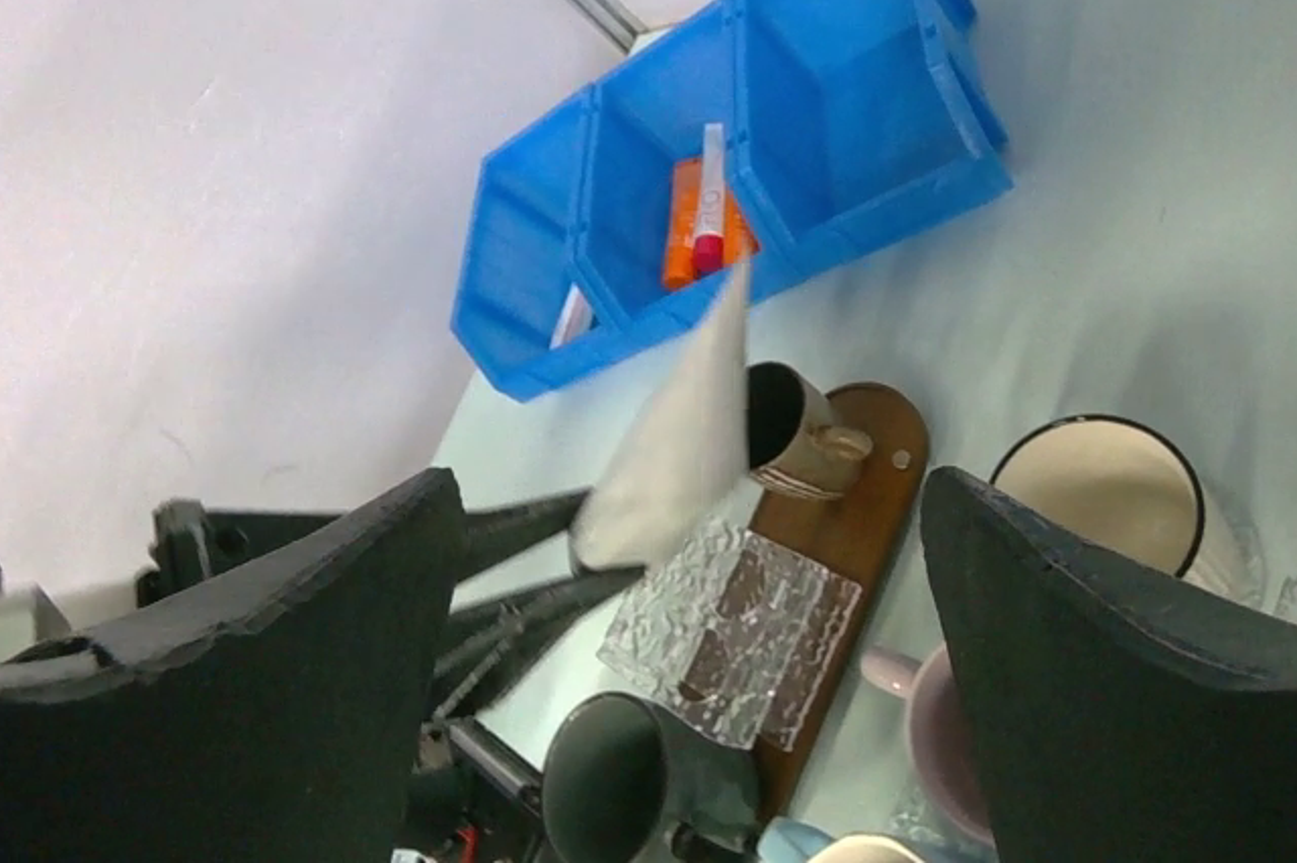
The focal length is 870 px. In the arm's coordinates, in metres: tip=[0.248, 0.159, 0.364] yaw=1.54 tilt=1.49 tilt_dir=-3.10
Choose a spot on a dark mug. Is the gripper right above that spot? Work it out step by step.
Dark mug: pixel (675, 807)
Where the gripper would land: (1224, 756)
Offset right in the image ~ -0.217 m
Offset up in the image ~ -0.013 m
Image right, in the arm's axes = (cos(yaw), sin(yaw)) = (cos(1.54), sin(1.54)) = (0.031, 1.000)
Image up, in the arm's axes = (-sin(yaw), cos(yaw)) = (-1.000, 0.031)
Move = offset right * image right + offset up * image up = -0.217 * (0.031, 1.000) + (-0.013) * (-1.000, 0.031) = (0.006, -0.217) m
Goal = tip + move = (0.248, 0.159) + (0.006, -0.217) = (0.254, -0.058) m
Distance to move = sqrt(0.006**2 + (-0.217)**2) = 0.217 m
Lined up (within 0.02 m)? 0.217 >= 0.02, so no
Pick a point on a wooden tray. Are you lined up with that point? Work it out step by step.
Wooden tray: pixel (848, 533)
Where the gripper would land: (1224, 756)
Offset right in the image ~ -0.155 m
Offset up in the image ~ 0.136 m
Image right, in the arm's axes = (cos(yaw), sin(yaw)) = (cos(1.54), sin(1.54)) = (0.031, 1.000)
Image up, in the arm's axes = (-sin(yaw), cos(yaw)) = (-1.000, 0.031)
Move = offset right * image right + offset up * image up = -0.155 * (0.031, 1.000) + 0.136 * (-1.000, 0.031) = (-0.141, -0.151) m
Goal = tip + move = (0.248, 0.159) + (-0.141, -0.151) = (0.107, 0.008) m
Distance to move = sqrt((-0.141)**2 + (-0.151)**2) = 0.207 m
Lined up (within 0.02 m)? 0.207 >= 0.02, so no
